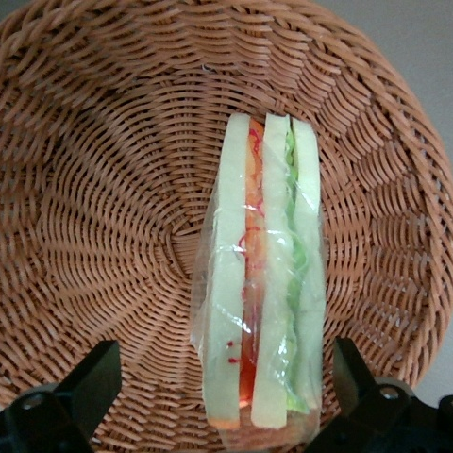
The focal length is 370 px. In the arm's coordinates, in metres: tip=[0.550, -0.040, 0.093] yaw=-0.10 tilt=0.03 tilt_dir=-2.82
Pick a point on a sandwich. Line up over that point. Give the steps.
Sandwich: pixel (261, 283)
Where the gripper would land: (251, 348)
Offset right in the picture ~ 0.006 m
Offset up in the picture ~ 0.034 m
Picture right, in the arm's axes = (cos(yaw), sin(yaw)) = (cos(-0.10), sin(-0.10)) = (0.995, -0.100)
Picture up, in the arm's axes = (-sin(yaw), cos(yaw)) = (0.100, 0.995)
Move = offset right * picture right + offset up * picture up = 0.006 * (0.995, -0.100) + 0.034 * (0.100, 0.995) = (0.009, 0.033) m
Target = tip + move = (0.550, -0.040) + (0.009, 0.033) = (0.559, -0.007) m
Length of the move = sqrt(0.009**2 + 0.033**2) = 0.034 m
Lined up before the move (within 0.02 m)? 0.034 >= 0.02, so no
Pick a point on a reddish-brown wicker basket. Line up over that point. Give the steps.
Reddish-brown wicker basket: pixel (87, 189)
Where the gripper would land: (251, 348)
Offset right in the picture ~ -0.108 m
Offset up in the picture ~ 0.067 m
Picture right, in the arm's axes = (cos(yaw), sin(yaw)) = (cos(-0.10), sin(-0.10)) = (0.995, -0.100)
Picture up, in the arm's axes = (-sin(yaw), cos(yaw)) = (0.100, 0.995)
Move = offset right * picture right + offset up * picture up = -0.108 * (0.995, -0.100) + 0.067 * (0.100, 0.995) = (-0.101, 0.077) m
Target = tip + move = (0.550, -0.040) + (-0.101, 0.077) = (0.449, 0.037) m
Length of the move = sqrt((-0.101)**2 + 0.077**2) = 0.127 m
Lined up before the move (within 0.02 m)? 0.127 >= 0.02, so no
